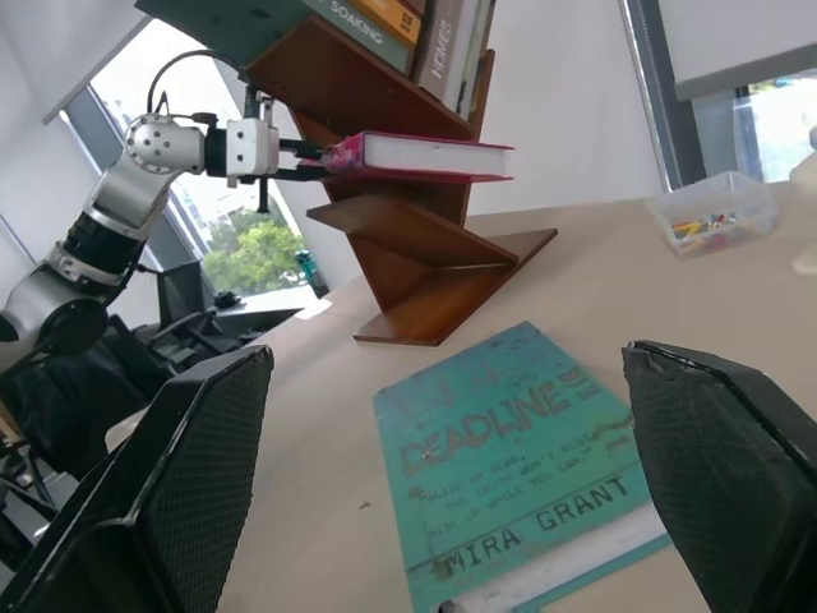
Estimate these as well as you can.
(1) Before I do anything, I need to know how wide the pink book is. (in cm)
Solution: ~4.1 centimeters
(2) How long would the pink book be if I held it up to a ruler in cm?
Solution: ~19.0 centimeters
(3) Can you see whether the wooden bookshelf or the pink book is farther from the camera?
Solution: the wooden bookshelf
